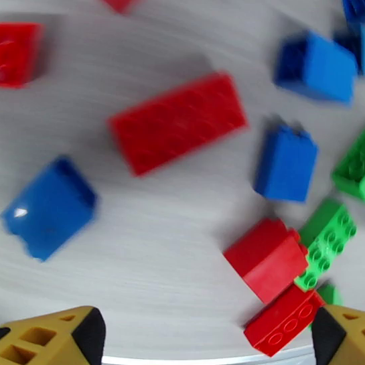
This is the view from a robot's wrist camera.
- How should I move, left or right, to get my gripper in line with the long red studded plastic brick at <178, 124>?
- left
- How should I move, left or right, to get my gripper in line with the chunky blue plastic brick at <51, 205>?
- left
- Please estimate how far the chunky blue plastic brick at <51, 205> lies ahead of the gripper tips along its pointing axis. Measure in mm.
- 41 mm
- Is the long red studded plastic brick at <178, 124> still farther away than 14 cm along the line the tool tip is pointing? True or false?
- false
